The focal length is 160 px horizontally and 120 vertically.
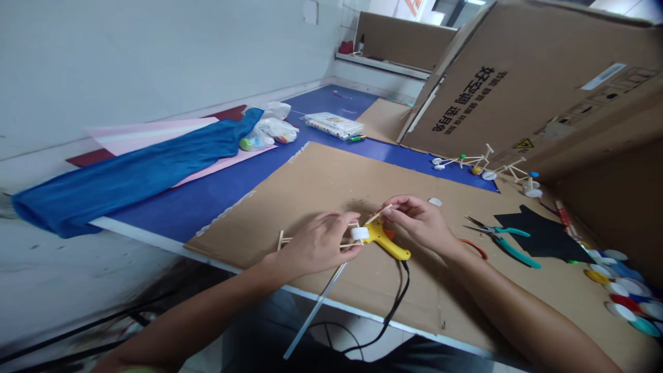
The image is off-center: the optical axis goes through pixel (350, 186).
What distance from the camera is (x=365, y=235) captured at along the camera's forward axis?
29.0cm

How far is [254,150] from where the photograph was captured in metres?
0.478

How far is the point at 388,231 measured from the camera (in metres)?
0.343

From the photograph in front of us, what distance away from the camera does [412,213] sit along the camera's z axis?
274 millimetres

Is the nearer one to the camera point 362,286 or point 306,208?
point 362,286

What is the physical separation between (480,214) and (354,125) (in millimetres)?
590

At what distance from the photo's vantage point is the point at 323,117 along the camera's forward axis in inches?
25.58

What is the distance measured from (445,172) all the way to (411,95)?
90.7 centimetres

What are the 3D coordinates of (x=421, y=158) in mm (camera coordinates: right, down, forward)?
(279, -144, 636)

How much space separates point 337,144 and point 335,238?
49.8 centimetres

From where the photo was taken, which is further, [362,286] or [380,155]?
[380,155]

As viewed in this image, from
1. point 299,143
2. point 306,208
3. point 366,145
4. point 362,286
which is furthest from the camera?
point 366,145

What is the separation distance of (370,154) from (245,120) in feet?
1.383

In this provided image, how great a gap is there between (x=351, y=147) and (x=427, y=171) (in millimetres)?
305

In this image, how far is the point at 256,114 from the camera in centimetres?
48.5

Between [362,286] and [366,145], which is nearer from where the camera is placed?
[362,286]

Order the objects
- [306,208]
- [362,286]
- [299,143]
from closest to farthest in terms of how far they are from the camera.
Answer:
1. [362,286]
2. [306,208]
3. [299,143]

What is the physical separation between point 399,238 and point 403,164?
0.369 meters

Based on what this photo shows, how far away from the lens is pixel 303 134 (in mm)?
634

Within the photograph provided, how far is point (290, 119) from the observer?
0.665m

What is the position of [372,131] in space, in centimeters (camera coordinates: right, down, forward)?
(10.0, -32.3, 71.7)

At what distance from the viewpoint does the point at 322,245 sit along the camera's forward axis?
0.225 m

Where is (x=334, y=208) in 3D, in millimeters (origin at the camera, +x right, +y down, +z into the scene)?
(-38, 67, 374)
